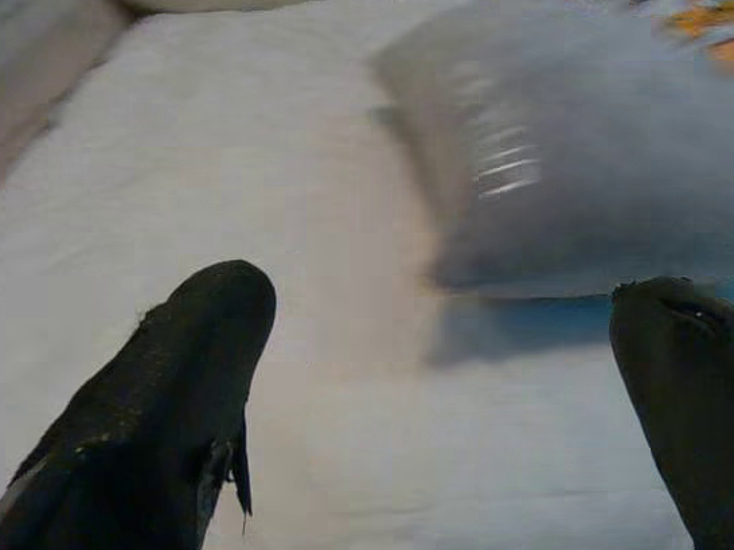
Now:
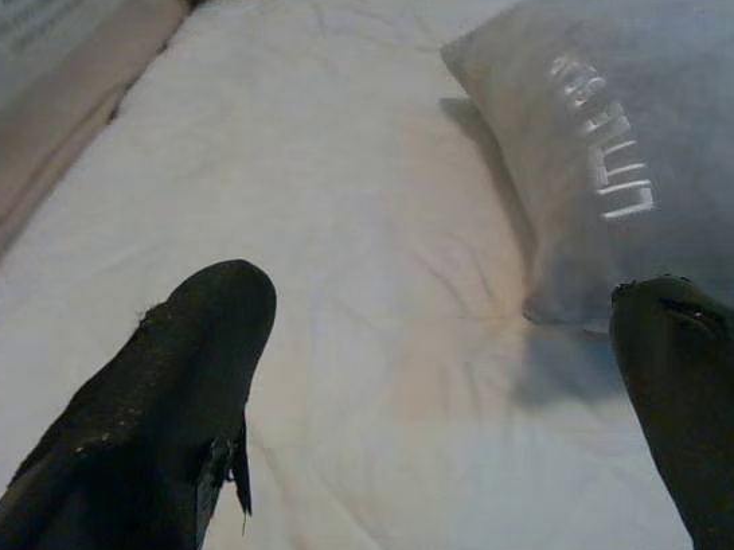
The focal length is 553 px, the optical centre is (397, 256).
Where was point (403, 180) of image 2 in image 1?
[333, 179]
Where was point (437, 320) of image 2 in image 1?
[360, 299]
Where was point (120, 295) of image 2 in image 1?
[58, 290]
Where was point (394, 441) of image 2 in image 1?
[319, 403]
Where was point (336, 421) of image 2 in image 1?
[266, 389]
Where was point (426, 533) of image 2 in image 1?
[347, 478]
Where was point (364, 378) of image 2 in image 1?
[292, 351]
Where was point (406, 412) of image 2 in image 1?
[330, 378]
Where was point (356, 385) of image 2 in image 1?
[285, 357]
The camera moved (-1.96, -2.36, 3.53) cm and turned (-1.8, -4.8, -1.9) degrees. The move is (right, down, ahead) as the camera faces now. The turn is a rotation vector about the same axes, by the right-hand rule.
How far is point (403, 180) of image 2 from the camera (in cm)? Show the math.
Same point in image 1: (333, 179)
Lens distortion: small
Corrected for the turn = (333, 179) rotated by (1.8, 4.8, 1.9) degrees = (382, 160)
Disparity in x = 382 - 403 = -21 px
Pixels from centre = 382 - 397 = -15 px
Depth = (focal length · move right - pixels from centre · move ahead) / disparity = (553 · (-1.96) - (-15) · 3.53) / (-21) = (-1083.88 - (-52.95)) / (-21) = -1030.93 / (-21) = 49.1 cm
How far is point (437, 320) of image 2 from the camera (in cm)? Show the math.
Same point in image 1: (360, 299)
Lens distortion: small
Corrected for the turn = (360, 299) rotated by (1.8, 4.8, 1.9) degrees = (405, 281)
Disparity in y = 281 - 320 = -39 px
Pixels from centre = 281 - 256 = 25 px
Depth = (focal length · move down - pixels from centre · move ahead) / disparity = (553 · (-2.36) - 25 · 3.53) / (-39) = (-1305.08 - 88.25) / (-39) = -1393.33 / (-39) = 35.7 cm
